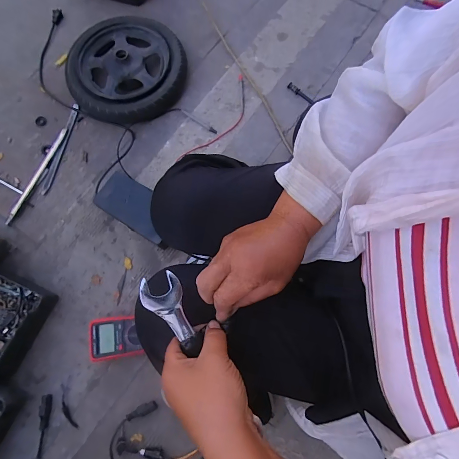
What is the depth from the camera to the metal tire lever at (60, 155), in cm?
84.9
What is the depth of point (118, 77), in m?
0.84
